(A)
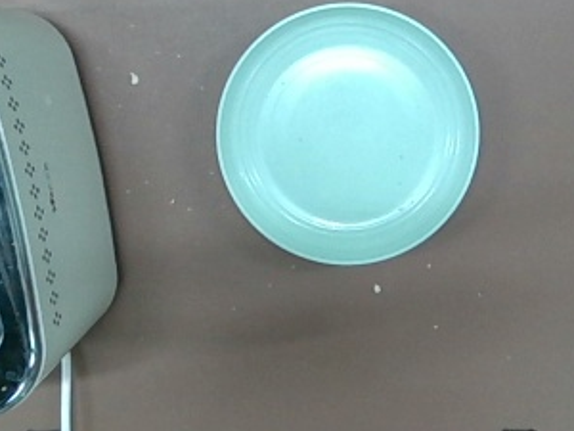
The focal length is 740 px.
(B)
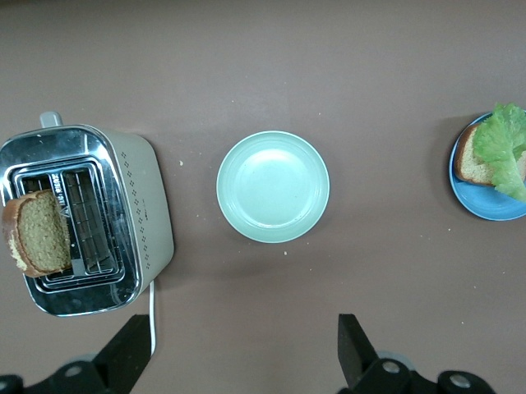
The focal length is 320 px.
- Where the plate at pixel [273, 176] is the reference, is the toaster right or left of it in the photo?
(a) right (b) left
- (b)
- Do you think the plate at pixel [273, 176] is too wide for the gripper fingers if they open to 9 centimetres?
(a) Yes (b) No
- (a)
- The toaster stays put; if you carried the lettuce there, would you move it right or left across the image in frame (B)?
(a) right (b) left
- (b)
